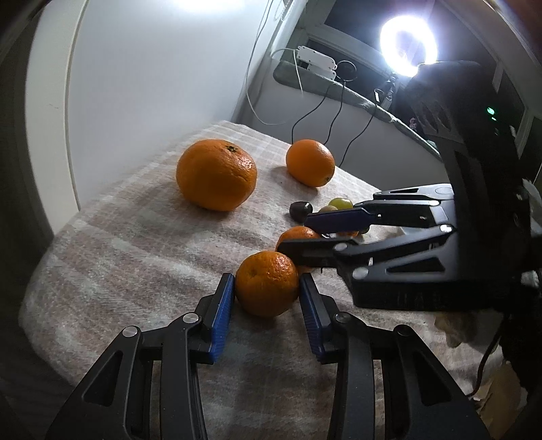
- Find the depth of the spot at pixel (179, 80). (Unit: centimetres) A rough figure will do.
= 21
- Find the depth of the mandarin @ (266, 282). (Unit: centimetres) A rough figure will do.
= 11
- Find the depth of the spot at pixel (309, 349). (Unit: centimetres) A rough figure will do.
= 12
- Find the depth of the spot at pixel (193, 342). (Unit: centimetres) A rough figure will do.
= 7
- Find the depth of the spot at pixel (429, 246). (Unit: centimetres) A rough figure will do.
= 8
- Find the depth of the spot at pixel (401, 134). (Unit: centimetres) A rough figure will do.
= 56
- Which is nearer to us in this shot, the spot at pixel (394, 326) or the spot at pixel (414, 141)?
= spot at pixel (394, 326)
